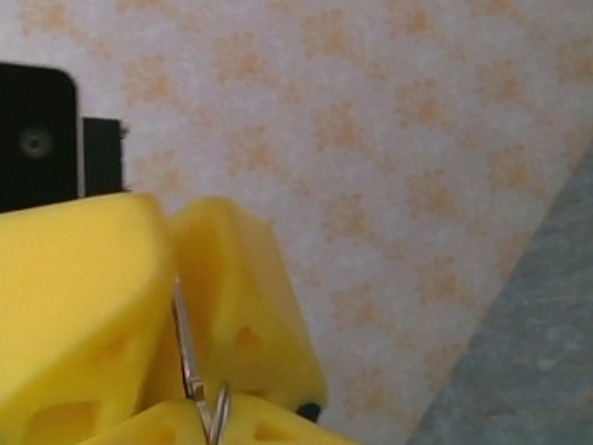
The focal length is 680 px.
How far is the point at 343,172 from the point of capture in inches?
28.12

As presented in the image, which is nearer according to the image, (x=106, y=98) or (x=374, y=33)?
(x=106, y=98)

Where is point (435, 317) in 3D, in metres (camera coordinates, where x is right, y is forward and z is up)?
(0.145, 0.751, -0.099)

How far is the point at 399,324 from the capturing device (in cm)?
74.2

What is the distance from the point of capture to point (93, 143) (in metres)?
0.179

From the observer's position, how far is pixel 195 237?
0.329 ft

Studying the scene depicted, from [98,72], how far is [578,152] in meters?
0.523

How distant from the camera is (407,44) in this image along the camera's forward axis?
0.720 m

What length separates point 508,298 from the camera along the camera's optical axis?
0.684 meters

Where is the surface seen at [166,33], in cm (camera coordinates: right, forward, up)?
(-13.0, 65.9, 18.8)

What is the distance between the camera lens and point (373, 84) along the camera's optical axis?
0.715 m

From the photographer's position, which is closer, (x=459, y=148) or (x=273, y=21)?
(x=273, y=21)

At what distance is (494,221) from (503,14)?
222 mm

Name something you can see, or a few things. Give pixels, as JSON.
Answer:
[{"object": "small metal ring", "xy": [214, 411]}]

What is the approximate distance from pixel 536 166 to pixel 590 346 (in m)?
0.264

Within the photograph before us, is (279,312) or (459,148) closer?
(279,312)

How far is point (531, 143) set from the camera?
763 mm

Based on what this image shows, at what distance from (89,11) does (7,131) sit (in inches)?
20.80
